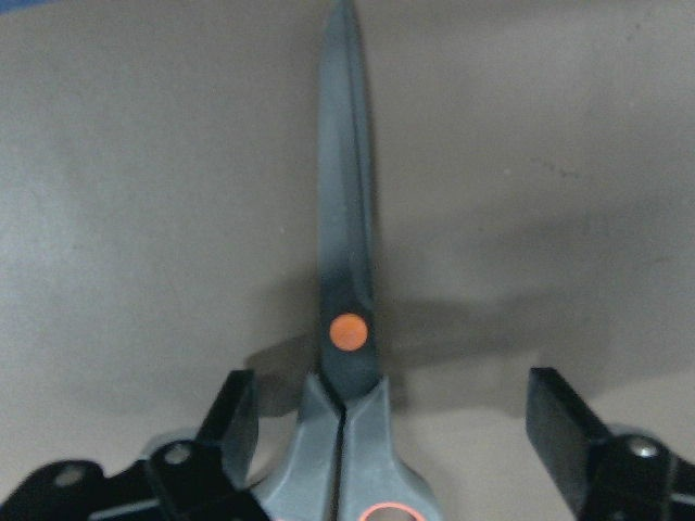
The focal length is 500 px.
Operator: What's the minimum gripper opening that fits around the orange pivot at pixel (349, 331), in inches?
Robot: 0.4 in
